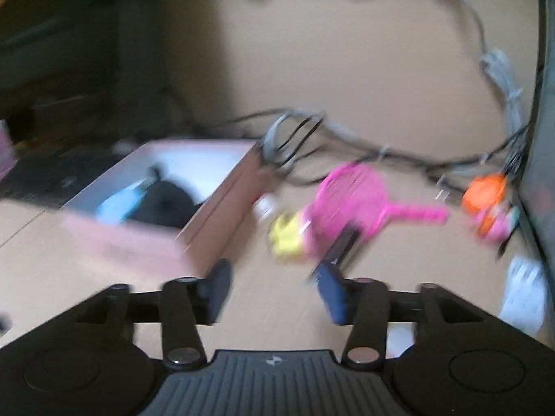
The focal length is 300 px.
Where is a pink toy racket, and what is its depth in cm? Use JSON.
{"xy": [352, 194], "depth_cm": 32.1}
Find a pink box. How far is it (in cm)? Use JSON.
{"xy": [214, 163], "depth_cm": 42.2}
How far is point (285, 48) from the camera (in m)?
0.421
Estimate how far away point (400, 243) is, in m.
0.297
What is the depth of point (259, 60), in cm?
44.6
